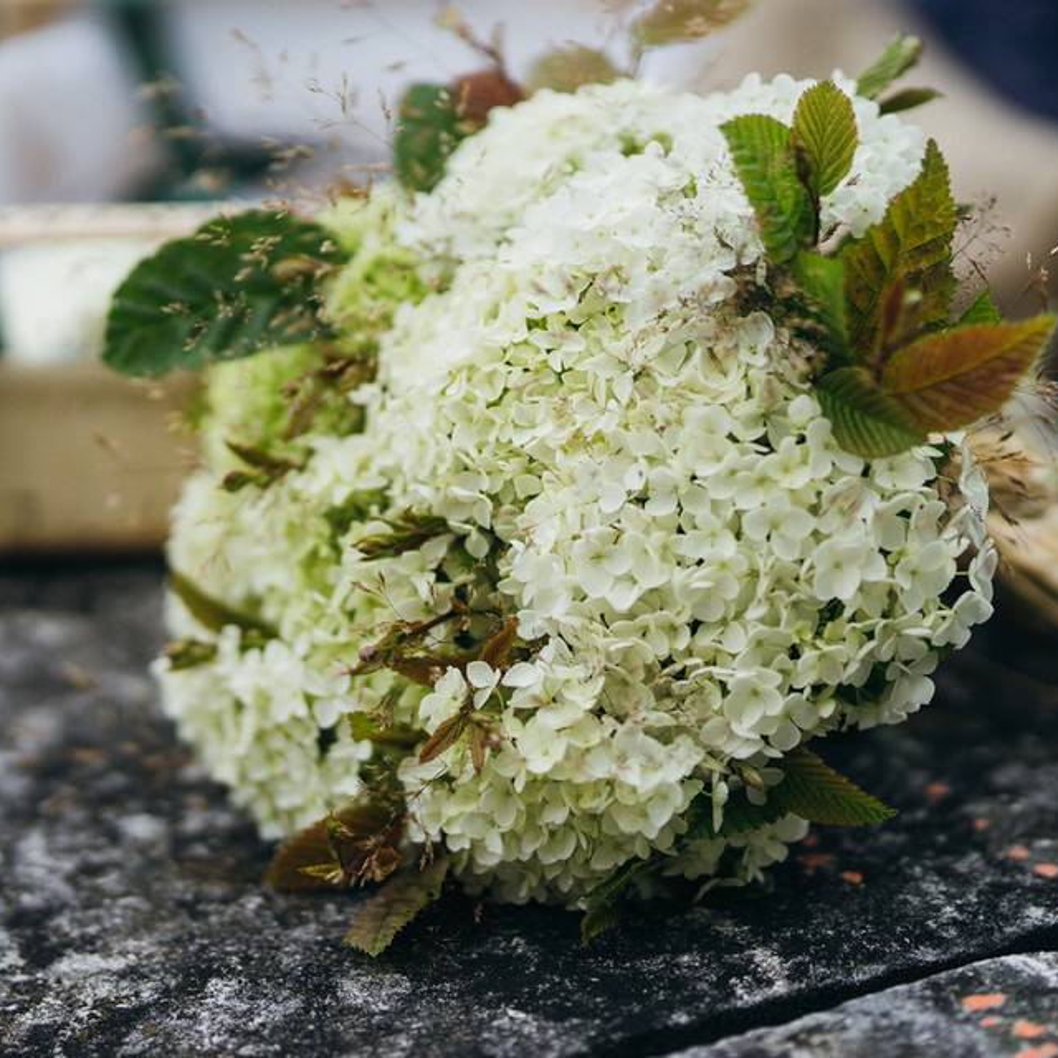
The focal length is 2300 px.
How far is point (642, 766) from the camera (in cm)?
56.4
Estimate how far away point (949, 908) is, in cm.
61.4
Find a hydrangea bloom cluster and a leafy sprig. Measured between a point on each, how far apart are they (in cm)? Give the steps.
Hydrangea bloom cluster: pixel (569, 508), depth ≈ 56.8 cm
Leafy sprig: pixel (876, 280), depth ≈ 56.8 cm
Difference in the image plane ≈ 9.5 cm
Depth difference = 56.8 − 56.8 = 0.0 cm
Straight-line distance = √(difference in the image plane² + depth difference²) = √(9.5² + 0.0²) = 9.5 cm
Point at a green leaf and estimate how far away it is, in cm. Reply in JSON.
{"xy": [220, 295], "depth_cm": 64.0}
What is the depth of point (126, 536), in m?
0.868
